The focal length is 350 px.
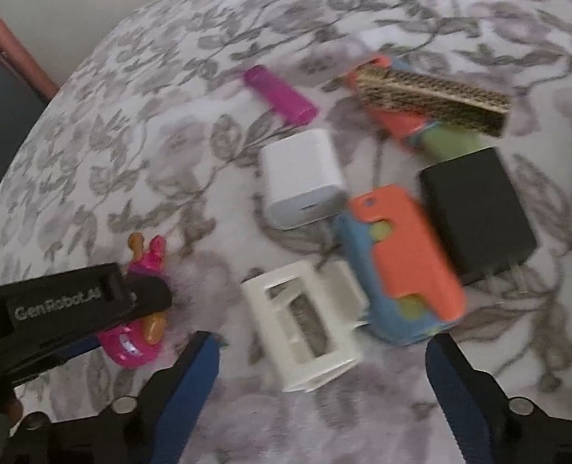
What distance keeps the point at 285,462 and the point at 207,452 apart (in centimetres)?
4.4

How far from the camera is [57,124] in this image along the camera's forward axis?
43.9 cm

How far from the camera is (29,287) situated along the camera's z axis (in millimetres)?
83

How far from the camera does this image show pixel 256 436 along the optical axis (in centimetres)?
14.6

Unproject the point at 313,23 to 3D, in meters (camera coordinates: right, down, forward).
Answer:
(0.022, -0.196, 0.281)

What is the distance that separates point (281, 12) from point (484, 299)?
0.337 meters

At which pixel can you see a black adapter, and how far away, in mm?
(478, 213), 127 mm

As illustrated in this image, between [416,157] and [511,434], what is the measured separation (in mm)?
154

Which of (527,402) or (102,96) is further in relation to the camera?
(102,96)

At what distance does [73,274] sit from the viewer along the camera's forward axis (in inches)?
3.90

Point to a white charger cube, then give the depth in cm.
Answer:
(302, 180), 16.9 cm

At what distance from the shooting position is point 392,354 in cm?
14.1

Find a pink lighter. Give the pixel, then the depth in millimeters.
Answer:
(279,101), 231 millimeters

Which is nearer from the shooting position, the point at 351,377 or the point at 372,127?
the point at 351,377

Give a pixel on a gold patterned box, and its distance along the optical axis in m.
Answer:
(431,101), 0.153 m

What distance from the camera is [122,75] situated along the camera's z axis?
40.3 centimetres

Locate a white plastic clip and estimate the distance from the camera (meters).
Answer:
(302, 325), 0.146 meters

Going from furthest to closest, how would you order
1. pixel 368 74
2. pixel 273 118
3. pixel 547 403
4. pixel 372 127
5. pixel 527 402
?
pixel 273 118, pixel 372 127, pixel 368 74, pixel 547 403, pixel 527 402

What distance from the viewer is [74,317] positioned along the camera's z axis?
93 millimetres

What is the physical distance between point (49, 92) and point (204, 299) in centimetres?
153.9

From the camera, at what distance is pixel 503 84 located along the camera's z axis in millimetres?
177

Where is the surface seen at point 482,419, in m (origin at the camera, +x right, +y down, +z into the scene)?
(0.045, 0.044, 0.062)
